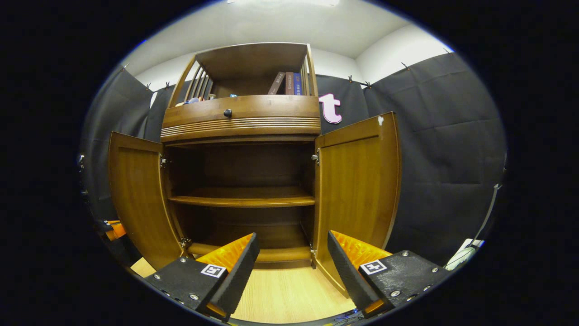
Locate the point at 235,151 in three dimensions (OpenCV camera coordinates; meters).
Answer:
(-0.326, -0.102, 0.800)

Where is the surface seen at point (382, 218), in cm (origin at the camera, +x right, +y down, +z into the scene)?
(14.9, 9.7, 18.8)

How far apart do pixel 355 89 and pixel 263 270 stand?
1736 millimetres

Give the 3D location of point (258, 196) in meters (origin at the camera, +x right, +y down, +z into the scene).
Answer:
(-0.125, 0.134, 0.543)

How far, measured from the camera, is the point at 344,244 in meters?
0.110

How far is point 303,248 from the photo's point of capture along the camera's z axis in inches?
21.57

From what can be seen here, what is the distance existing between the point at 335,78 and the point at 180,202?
62.29 inches

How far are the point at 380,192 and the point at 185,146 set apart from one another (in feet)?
2.120

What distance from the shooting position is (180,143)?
0.391 meters

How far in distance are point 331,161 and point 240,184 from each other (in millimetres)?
604

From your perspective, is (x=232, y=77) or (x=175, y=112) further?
(x=232, y=77)

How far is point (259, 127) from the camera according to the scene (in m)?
0.414

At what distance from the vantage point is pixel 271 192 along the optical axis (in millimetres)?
619

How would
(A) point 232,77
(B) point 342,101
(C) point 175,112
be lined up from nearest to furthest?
(C) point 175,112
(A) point 232,77
(B) point 342,101

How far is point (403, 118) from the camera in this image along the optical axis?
2.691ft

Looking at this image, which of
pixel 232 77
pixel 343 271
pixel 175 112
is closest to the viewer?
pixel 343 271

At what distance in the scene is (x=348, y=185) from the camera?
0.296 metres

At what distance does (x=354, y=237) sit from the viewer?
0.253 metres

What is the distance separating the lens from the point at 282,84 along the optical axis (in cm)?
66.9

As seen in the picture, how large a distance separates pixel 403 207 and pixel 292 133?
100.5 centimetres

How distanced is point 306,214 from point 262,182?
32.8cm

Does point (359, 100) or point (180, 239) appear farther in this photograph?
point (359, 100)

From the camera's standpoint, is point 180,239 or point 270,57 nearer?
point 180,239
